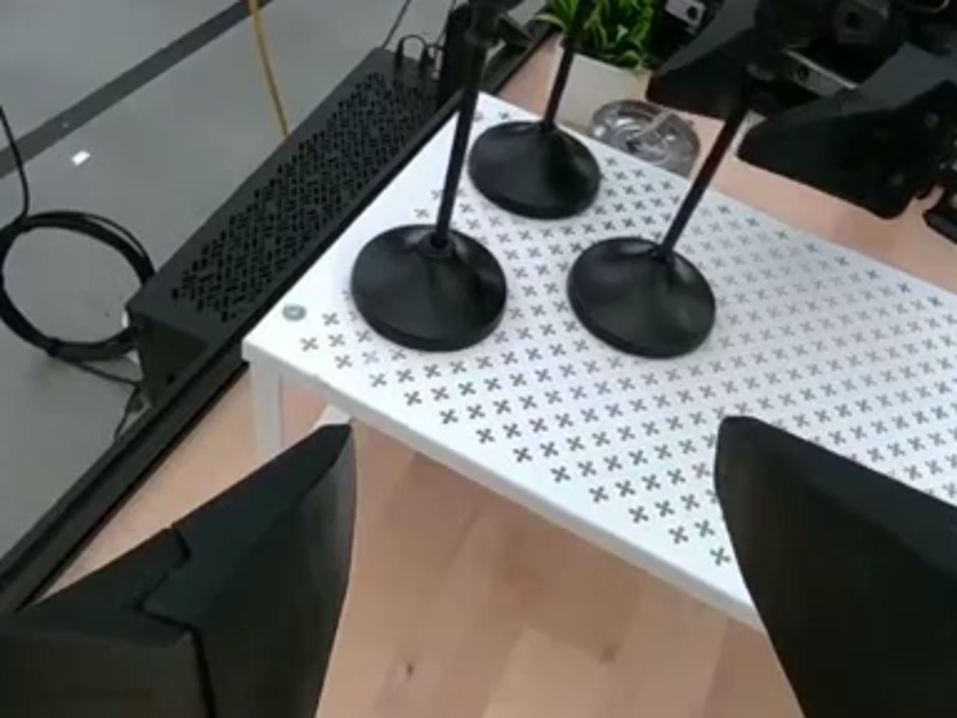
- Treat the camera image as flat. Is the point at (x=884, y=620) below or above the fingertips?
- below
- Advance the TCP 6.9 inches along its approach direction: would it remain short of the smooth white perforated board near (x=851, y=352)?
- yes
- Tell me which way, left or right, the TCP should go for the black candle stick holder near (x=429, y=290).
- left
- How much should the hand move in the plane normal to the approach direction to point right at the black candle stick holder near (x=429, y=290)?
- left: 0.8 inches, down: 2.0 inches
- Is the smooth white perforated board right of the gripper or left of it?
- right
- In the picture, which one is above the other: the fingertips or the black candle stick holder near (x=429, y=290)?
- the black candle stick holder near (x=429, y=290)
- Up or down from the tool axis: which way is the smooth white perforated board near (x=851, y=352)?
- down
